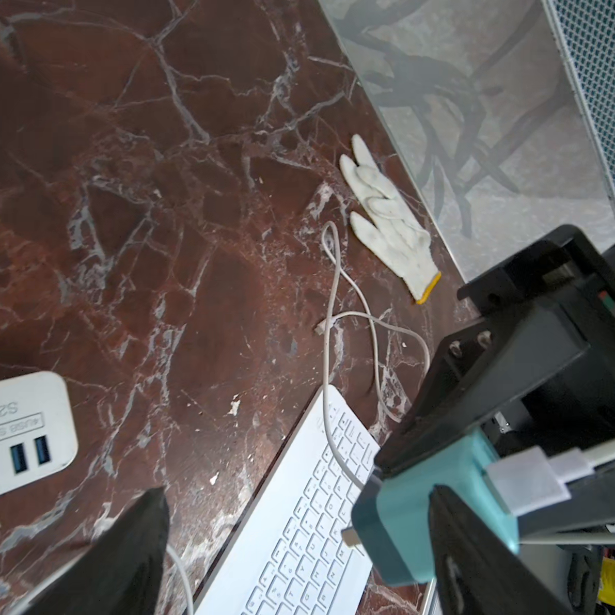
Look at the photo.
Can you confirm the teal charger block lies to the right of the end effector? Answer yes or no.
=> Yes.
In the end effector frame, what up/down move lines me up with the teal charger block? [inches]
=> 0.6 down
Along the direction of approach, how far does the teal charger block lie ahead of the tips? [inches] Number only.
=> 0.3
